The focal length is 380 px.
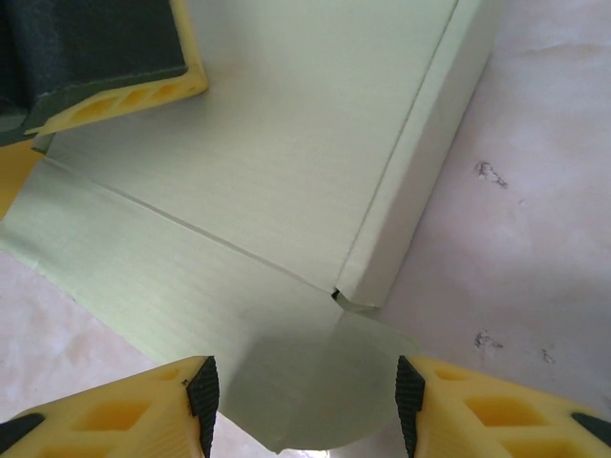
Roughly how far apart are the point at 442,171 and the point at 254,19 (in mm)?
81

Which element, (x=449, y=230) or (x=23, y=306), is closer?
(x=449, y=230)

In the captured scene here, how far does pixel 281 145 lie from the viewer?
0.109 metres

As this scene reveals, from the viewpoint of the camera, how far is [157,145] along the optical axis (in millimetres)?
128

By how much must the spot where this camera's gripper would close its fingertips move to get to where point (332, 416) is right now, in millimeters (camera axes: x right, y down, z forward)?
(6, 12, 4)

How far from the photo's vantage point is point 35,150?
0.154m

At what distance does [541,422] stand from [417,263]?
2.67 inches

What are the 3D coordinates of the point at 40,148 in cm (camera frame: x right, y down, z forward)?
(-11.0, -3.5, 15.4)

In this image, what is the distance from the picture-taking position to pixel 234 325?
10.3 cm

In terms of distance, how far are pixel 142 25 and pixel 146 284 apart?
0.073m

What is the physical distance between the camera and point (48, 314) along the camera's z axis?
0.189 meters

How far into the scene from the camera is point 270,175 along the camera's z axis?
0.108 metres

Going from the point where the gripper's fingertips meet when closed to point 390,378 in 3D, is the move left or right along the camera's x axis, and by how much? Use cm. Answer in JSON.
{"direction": "right", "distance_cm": 2.3}

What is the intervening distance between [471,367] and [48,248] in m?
0.153

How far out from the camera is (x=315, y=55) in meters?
0.110

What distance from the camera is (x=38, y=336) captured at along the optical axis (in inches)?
7.39

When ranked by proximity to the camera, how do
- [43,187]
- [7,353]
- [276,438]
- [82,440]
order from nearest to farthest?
[82,440], [276,438], [43,187], [7,353]

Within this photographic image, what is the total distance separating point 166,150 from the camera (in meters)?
0.126

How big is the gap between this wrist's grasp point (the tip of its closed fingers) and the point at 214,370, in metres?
0.023

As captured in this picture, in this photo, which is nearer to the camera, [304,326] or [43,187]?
[304,326]

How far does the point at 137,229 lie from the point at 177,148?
0.030 meters

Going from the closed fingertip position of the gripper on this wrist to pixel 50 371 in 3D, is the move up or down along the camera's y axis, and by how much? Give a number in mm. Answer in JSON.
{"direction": "down", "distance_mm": 32}

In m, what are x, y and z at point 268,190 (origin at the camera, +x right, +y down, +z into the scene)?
(-0.011, -0.012, 0.107)

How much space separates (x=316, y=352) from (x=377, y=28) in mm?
89

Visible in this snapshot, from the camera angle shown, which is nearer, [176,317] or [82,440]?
[82,440]

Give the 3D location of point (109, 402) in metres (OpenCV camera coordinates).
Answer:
(-0.037, 0.032, 0.069)

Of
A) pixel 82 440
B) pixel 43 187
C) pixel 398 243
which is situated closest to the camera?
pixel 82 440
